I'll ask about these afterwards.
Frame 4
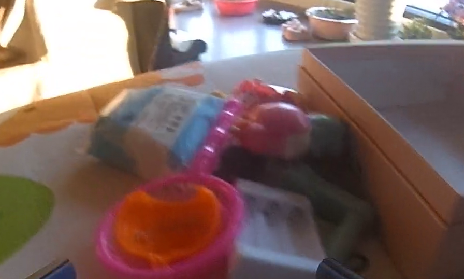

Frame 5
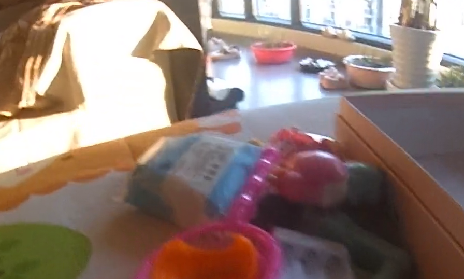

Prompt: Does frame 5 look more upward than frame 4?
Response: yes

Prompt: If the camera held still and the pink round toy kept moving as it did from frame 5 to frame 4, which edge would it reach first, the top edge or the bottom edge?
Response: the top edge

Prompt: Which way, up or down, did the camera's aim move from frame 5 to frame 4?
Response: down

